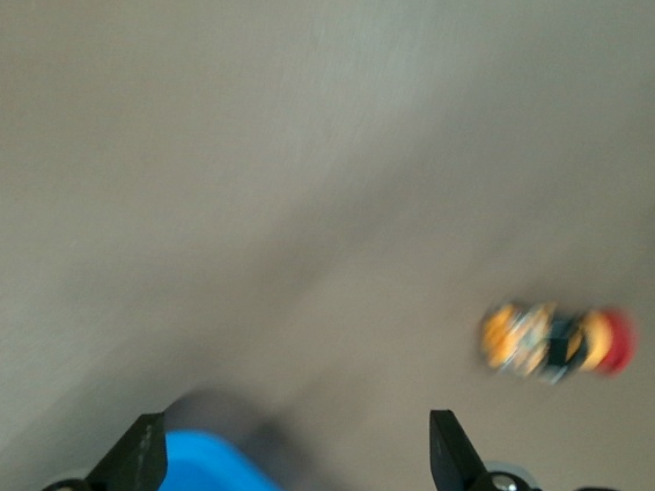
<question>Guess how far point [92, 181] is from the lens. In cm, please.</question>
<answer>Approximately 23.6 cm</answer>
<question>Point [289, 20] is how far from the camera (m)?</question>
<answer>Approximately 0.245 m</answer>
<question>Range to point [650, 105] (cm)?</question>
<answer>Approximately 28.6 cm</answer>
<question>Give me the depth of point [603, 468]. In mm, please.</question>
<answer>Approximately 307 mm</answer>
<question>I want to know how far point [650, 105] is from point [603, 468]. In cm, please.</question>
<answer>Approximately 24.7 cm</answer>
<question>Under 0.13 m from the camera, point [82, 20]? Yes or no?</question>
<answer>No</answer>
